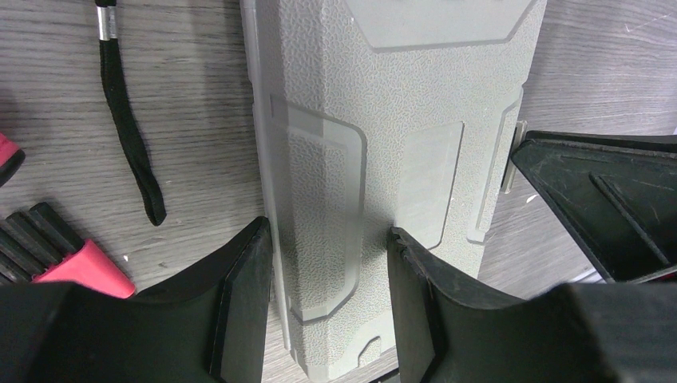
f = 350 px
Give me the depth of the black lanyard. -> 10.7 centimeters
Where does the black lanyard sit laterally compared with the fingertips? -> 6.8 centimeters left
